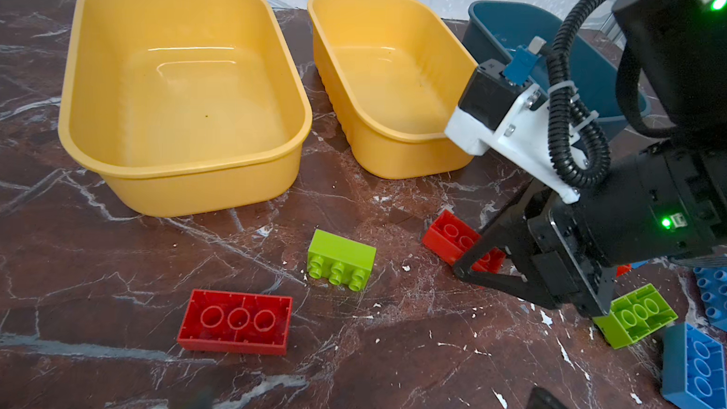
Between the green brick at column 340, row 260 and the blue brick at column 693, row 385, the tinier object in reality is the green brick.
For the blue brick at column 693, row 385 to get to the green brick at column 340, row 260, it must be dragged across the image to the left.
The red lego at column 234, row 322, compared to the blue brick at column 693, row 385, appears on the left side in the image.
